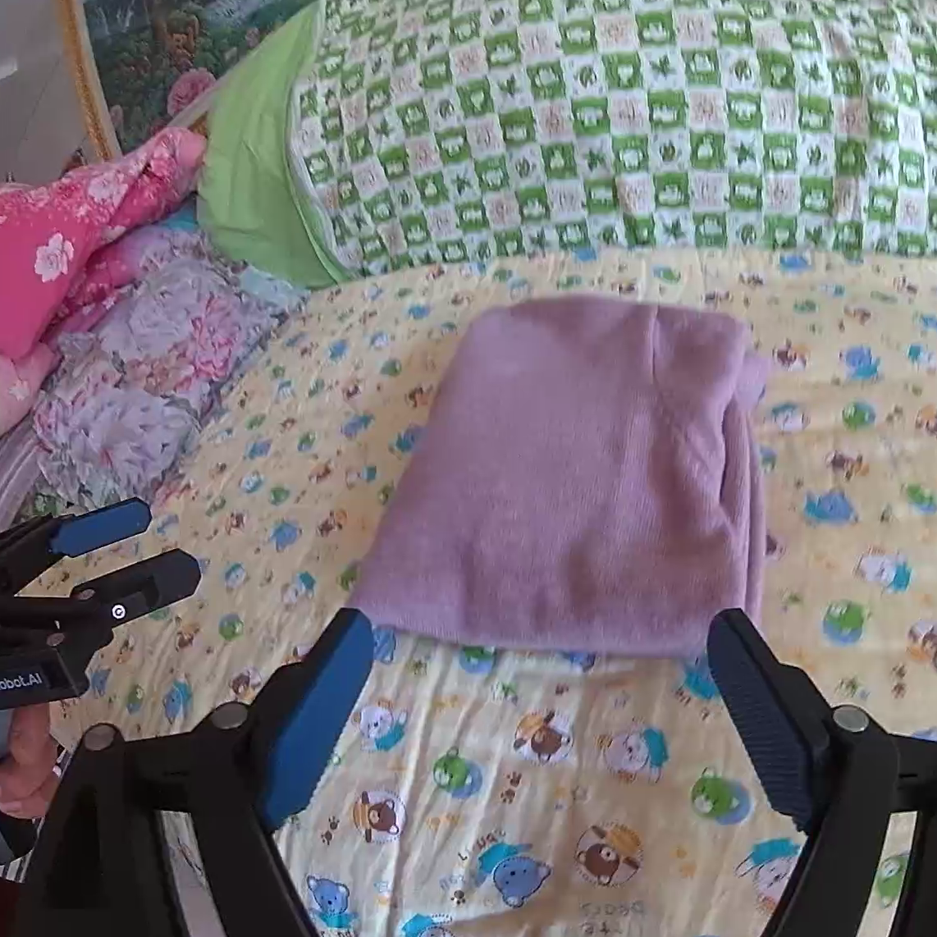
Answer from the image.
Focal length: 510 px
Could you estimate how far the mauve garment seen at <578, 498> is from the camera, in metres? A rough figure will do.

The mauve garment seen at <578, 498> has a depth from the camera of 0.28 metres.

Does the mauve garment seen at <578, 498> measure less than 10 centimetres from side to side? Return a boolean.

False

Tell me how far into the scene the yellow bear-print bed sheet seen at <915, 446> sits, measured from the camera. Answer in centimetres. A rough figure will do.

From the viewpoint of this photo, the yellow bear-print bed sheet seen at <915, 446> is 29 centimetres away.

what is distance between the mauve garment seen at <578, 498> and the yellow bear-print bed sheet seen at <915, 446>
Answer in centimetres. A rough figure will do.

The mauve garment seen at <578, 498> and the yellow bear-print bed sheet seen at <915, 446> are 25 centimetres apart.

